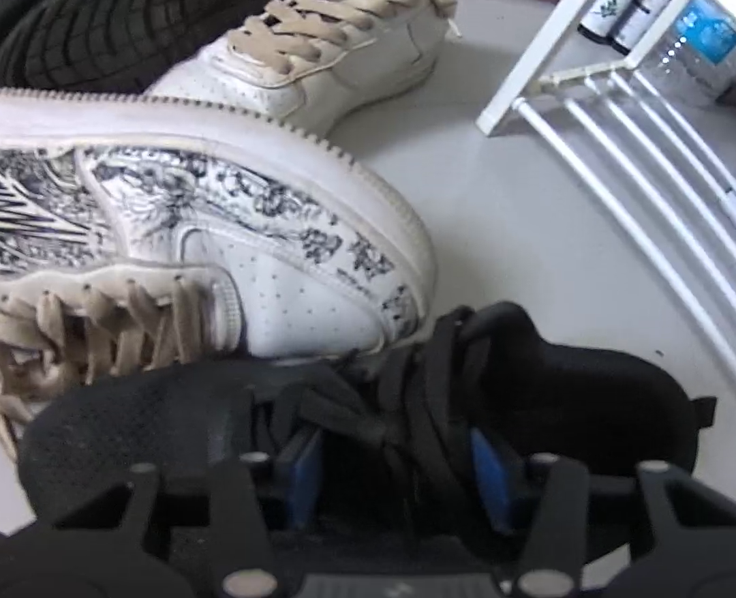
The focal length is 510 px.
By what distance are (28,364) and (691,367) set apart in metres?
0.424

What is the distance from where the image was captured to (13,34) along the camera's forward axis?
0.206 metres

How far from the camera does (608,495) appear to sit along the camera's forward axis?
8.2 cm

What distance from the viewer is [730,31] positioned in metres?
0.486

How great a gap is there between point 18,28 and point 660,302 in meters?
0.488

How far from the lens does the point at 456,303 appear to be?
302mm

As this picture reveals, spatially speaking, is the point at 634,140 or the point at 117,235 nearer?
the point at 117,235

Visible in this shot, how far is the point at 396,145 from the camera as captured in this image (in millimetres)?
349

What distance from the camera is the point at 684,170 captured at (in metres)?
0.475

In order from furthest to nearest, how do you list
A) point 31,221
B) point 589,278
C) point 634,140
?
point 634,140
point 589,278
point 31,221

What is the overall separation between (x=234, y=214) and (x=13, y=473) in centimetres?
16.5

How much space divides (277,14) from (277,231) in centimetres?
17.1

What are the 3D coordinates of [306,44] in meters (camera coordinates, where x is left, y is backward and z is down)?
(0.036, -0.258, -0.143)

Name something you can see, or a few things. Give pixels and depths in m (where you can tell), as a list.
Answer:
- plain white sneaker [334,46]: 0.264 m
- white wire shoe rack [662,216]
- black mesh sneaker [594,380]

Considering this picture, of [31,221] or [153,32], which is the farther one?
[153,32]

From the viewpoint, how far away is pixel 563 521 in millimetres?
71

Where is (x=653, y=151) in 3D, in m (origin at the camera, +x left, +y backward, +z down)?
(-0.268, -0.410, -0.142)

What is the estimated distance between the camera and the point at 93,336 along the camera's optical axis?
175mm
